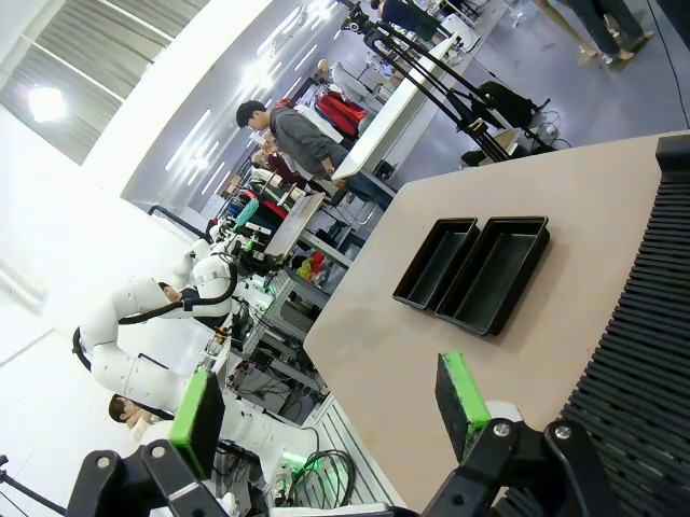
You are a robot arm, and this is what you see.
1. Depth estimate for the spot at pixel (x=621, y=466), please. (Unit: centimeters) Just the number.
24
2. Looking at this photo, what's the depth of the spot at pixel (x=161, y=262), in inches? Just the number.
159
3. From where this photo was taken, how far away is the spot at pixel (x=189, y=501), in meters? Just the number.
0.07
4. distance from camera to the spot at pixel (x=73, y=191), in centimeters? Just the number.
359
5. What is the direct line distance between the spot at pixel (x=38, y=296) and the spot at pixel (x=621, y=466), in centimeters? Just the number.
504
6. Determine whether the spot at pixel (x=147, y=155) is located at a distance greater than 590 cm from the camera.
Nope.
